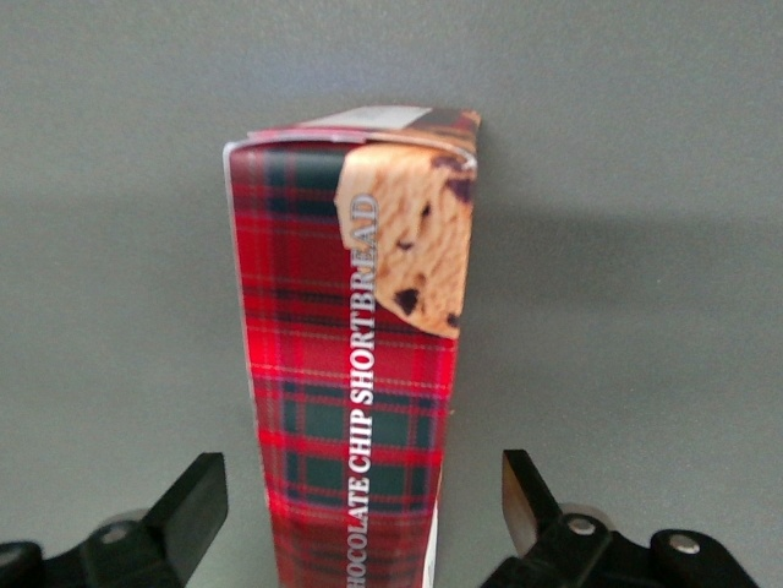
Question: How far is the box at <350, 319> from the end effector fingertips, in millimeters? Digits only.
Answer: 100

